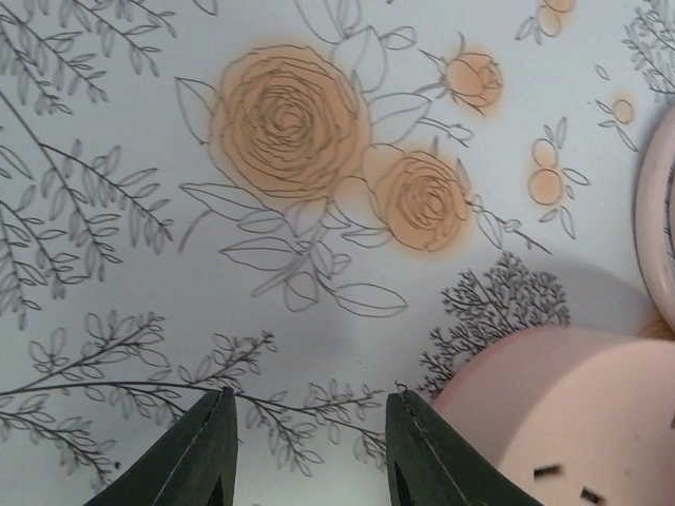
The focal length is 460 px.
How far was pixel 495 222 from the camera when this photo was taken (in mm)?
134

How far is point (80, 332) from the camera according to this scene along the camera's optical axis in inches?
3.65

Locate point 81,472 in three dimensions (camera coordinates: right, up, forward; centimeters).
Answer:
(-5.4, -4.7, 9.2)

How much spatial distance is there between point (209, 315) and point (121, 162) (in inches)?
1.55

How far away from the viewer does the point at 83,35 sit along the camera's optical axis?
0.10 metres

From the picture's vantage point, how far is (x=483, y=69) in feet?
0.44

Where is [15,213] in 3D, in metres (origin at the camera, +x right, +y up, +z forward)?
(-0.067, 0.008, 0.089)

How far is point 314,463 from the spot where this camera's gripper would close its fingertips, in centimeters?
2.4

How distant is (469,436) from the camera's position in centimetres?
10.6

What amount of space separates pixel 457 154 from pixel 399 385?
0.213ft

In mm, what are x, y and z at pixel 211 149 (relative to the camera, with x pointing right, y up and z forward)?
(-30, 24, 105)

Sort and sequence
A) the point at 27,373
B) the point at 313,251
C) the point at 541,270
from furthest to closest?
the point at 541,270 → the point at 313,251 → the point at 27,373

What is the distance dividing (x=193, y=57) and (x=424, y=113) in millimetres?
62

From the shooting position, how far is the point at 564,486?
0.335ft

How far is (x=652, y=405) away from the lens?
4.38 inches

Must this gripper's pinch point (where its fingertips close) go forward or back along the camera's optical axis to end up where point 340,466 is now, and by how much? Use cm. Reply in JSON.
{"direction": "forward", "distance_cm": 1.8}

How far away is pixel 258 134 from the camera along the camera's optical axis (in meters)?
0.11

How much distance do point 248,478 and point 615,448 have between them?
84 millimetres

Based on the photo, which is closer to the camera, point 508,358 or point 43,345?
point 43,345

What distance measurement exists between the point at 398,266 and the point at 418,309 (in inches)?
0.51

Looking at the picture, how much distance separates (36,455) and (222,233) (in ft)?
0.20

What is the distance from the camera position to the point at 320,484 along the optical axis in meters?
0.11

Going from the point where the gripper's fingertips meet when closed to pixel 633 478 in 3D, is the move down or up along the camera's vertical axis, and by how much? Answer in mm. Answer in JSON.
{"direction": "down", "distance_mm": 17}

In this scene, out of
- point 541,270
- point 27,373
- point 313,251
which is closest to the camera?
point 27,373

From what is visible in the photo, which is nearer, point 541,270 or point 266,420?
point 266,420

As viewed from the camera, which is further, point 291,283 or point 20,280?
point 291,283

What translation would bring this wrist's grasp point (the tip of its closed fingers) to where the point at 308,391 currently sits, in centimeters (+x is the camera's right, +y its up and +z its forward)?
(-0.2, 0.0, 1.6)
